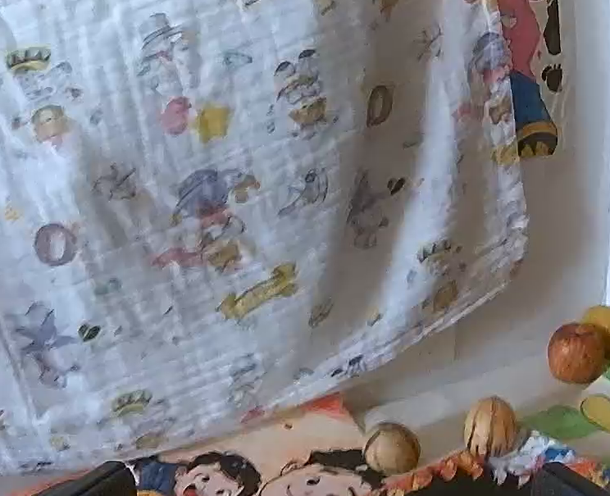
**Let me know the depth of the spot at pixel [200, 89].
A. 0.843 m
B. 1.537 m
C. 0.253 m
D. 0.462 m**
D

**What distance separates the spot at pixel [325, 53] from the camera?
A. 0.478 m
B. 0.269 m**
A

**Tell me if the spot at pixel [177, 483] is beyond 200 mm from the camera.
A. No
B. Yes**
B

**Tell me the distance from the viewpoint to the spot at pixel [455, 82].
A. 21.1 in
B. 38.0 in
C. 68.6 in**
A

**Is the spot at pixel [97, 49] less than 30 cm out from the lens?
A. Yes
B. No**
B

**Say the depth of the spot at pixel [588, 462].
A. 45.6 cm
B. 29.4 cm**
A

